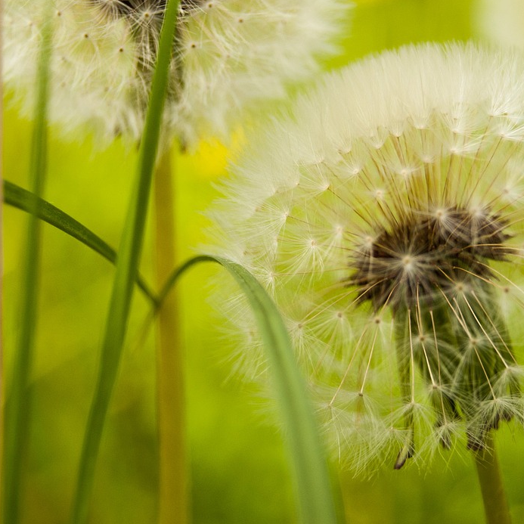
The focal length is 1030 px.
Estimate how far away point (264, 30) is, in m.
0.122
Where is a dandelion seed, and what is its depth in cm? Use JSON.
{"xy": [445, 243], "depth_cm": 9.9}
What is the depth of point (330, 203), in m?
0.104
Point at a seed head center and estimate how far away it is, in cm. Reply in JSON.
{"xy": [426, 257], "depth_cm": 9.7}
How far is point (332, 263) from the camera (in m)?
0.103
